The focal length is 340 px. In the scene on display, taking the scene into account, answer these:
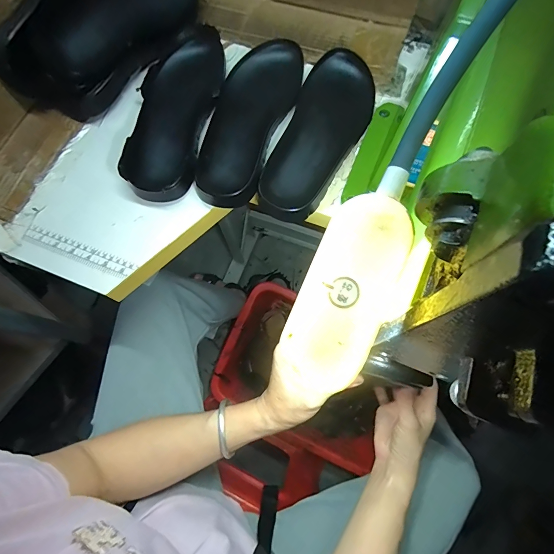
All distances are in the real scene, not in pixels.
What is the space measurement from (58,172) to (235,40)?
0.338 m

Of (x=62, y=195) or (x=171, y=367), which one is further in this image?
(x=171, y=367)

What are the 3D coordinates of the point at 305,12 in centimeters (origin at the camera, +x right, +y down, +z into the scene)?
(4.7, -43.9, 56.0)

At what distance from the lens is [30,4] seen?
17.75 inches

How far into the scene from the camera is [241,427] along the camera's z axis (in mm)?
350

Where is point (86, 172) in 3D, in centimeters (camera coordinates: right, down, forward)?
(-26.9, -14.8, 47.8)

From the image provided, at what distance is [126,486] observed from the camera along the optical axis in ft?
1.150

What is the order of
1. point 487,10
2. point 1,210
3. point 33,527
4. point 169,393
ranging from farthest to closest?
point 169,393
point 1,210
point 33,527
point 487,10

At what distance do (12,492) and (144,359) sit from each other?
309 millimetres

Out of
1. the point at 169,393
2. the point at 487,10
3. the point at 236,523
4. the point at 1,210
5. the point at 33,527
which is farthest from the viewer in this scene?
the point at 169,393

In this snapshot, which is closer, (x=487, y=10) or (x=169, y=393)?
(x=487, y=10)

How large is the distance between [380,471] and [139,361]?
393 millimetres

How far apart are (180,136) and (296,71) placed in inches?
7.82

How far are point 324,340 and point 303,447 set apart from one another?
850 millimetres

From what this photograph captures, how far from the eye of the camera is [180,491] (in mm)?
415

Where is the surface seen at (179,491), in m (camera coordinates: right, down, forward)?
(-0.119, 0.263, 0.415)

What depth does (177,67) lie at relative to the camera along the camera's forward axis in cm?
50.7

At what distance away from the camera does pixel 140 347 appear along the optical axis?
0.558 meters

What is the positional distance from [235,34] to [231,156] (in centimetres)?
22.8

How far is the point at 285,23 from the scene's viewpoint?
0.548 metres

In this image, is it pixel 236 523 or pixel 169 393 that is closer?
pixel 236 523

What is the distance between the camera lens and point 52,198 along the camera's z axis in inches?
18.44

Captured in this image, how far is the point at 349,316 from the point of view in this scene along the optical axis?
0.425 feet
